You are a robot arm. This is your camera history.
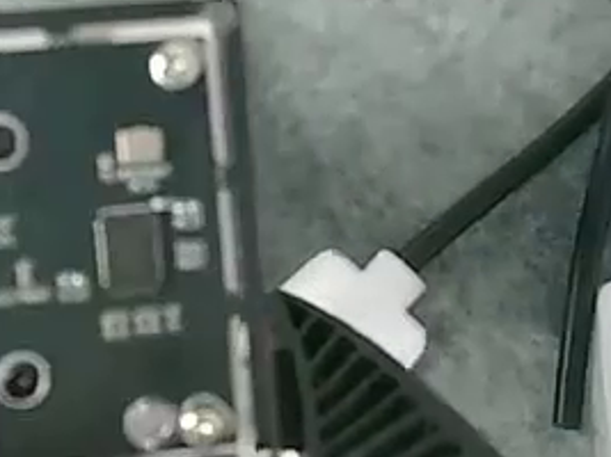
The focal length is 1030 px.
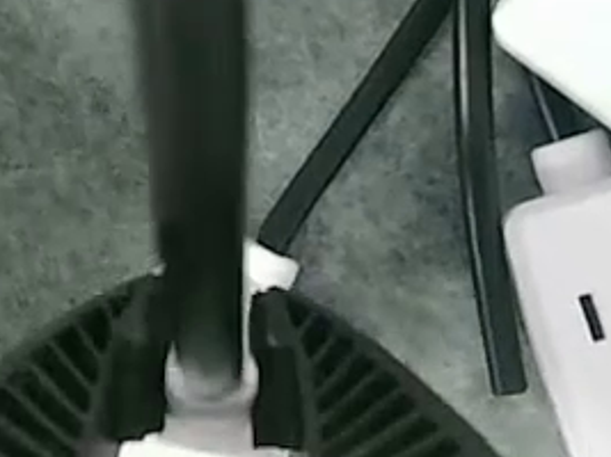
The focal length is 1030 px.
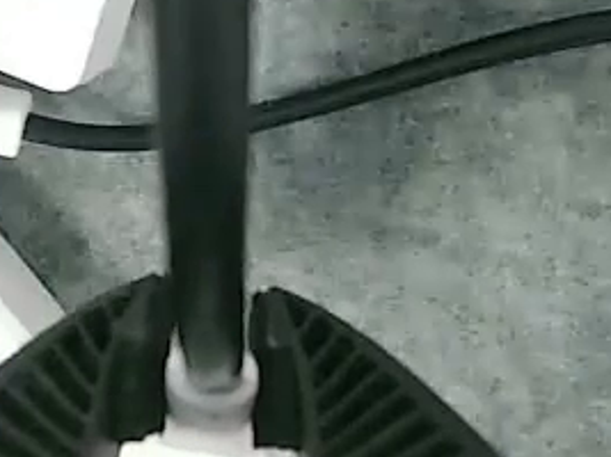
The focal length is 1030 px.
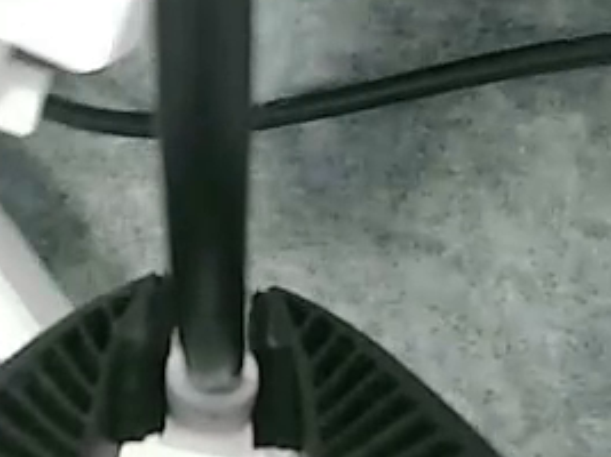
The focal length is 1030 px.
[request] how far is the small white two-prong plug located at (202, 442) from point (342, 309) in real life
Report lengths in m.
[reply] 0.059 m
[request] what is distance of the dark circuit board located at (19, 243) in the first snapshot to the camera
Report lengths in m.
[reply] 0.100 m
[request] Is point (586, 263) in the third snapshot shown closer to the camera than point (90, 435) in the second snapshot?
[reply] no
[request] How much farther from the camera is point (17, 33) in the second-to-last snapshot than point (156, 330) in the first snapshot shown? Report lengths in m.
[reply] 0.038 m
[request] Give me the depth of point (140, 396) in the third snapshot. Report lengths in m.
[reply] 0.115 m
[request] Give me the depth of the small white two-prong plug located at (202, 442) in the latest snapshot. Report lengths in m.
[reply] 0.127 m
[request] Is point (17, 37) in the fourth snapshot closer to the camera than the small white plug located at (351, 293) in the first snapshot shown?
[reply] yes
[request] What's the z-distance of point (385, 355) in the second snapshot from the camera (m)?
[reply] 0.116 m
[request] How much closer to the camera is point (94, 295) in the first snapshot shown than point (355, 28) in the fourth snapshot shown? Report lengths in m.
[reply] 0.069 m
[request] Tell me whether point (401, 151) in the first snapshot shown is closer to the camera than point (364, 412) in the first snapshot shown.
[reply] no
